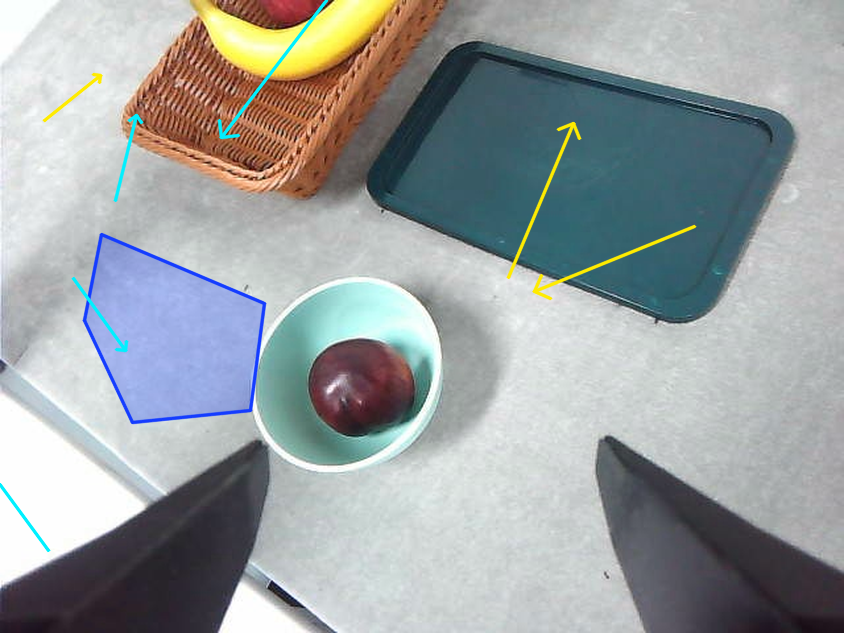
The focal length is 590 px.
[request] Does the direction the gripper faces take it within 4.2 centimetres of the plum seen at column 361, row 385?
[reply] No.
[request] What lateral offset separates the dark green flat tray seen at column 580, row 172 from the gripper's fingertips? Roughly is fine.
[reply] 10 centimetres right.
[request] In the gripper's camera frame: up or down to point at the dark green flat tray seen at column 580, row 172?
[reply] Up.
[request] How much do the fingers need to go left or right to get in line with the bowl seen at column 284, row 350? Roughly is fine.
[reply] 10 centimetres left.
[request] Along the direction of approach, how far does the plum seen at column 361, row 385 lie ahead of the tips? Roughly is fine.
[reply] About 20 centimetres.
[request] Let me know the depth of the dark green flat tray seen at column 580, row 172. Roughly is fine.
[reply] About 42 centimetres.
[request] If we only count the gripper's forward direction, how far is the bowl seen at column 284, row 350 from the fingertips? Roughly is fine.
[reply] About 24 centimetres.
